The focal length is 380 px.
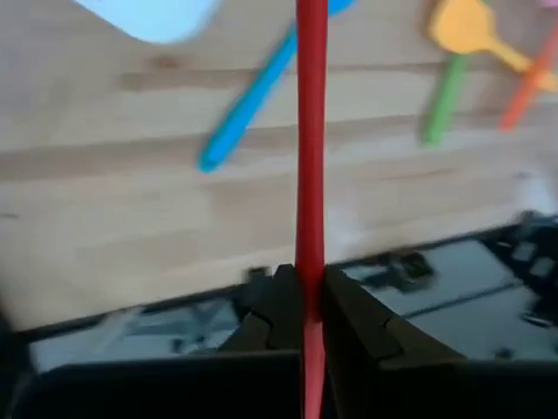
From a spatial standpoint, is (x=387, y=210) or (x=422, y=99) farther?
(x=387, y=210)

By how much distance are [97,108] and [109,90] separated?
0.046 ft

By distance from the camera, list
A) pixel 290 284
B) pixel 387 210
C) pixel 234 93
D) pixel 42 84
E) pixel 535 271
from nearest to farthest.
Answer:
pixel 290 284 → pixel 42 84 → pixel 234 93 → pixel 387 210 → pixel 535 271

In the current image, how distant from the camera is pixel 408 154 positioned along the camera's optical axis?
0.36m

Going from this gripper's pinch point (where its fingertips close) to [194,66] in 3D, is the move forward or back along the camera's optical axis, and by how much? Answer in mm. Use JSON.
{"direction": "forward", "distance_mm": 124}

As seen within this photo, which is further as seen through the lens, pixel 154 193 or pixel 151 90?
pixel 154 193

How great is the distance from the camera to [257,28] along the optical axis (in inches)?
9.23

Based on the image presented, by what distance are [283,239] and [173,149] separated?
143mm

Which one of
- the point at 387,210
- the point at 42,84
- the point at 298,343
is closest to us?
the point at 298,343

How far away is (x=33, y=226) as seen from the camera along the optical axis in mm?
252

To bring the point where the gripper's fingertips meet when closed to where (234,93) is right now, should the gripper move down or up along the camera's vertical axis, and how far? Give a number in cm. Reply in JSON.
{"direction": "up", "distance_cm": 9.8}

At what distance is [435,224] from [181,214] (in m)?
0.31

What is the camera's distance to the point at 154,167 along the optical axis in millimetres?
262

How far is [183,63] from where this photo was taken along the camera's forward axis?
229 millimetres

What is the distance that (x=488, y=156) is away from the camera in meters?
0.41

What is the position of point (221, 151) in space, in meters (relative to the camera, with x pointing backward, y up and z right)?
(-0.273, 0.042, -0.042)

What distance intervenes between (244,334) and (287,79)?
0.23 m

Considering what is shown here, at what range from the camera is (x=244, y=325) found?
0.07 meters

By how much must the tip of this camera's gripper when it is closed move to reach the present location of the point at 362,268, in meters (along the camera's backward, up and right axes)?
(-0.337, -0.049, 0.089)

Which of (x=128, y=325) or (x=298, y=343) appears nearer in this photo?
(x=298, y=343)

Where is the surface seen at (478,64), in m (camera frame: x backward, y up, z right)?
(-0.327, 0.125, 0.172)

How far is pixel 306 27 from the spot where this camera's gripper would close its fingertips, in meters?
0.07

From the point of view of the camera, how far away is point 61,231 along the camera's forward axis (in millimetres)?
262

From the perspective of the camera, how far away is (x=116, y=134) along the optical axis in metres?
0.24

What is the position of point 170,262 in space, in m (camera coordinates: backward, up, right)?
(-0.321, -0.045, -0.093)

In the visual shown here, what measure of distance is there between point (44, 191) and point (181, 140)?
9.4cm

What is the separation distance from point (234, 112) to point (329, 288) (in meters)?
0.20
